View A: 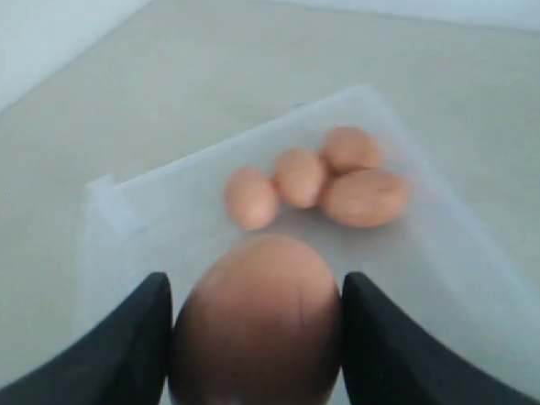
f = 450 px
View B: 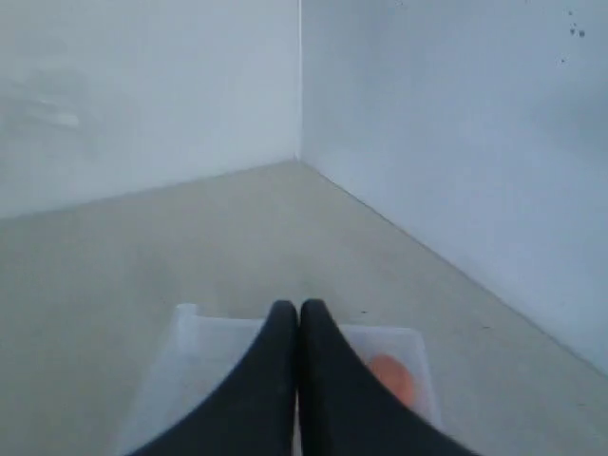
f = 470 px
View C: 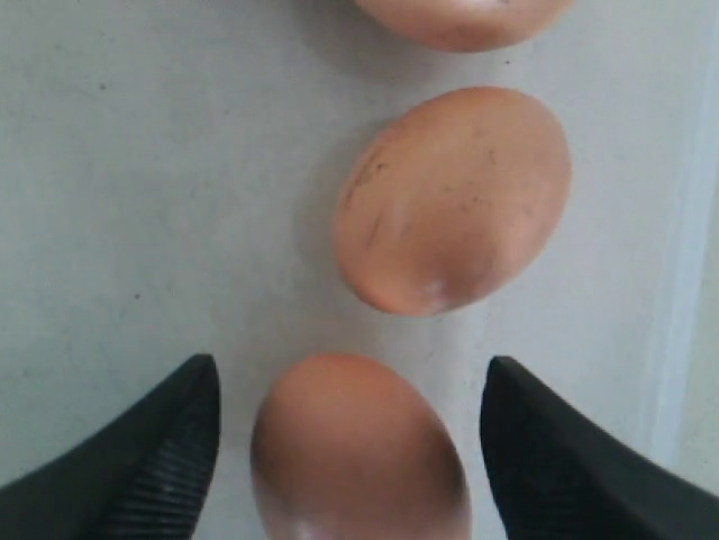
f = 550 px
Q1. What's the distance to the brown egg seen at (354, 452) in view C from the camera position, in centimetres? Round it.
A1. 10 cm

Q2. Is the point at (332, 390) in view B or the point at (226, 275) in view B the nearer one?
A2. the point at (332, 390) in view B

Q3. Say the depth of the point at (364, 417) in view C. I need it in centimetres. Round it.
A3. 10 cm

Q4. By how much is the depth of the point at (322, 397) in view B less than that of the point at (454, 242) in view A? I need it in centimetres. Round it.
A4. 25 cm

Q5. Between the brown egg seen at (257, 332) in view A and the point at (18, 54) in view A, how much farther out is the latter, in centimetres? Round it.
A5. 58 cm

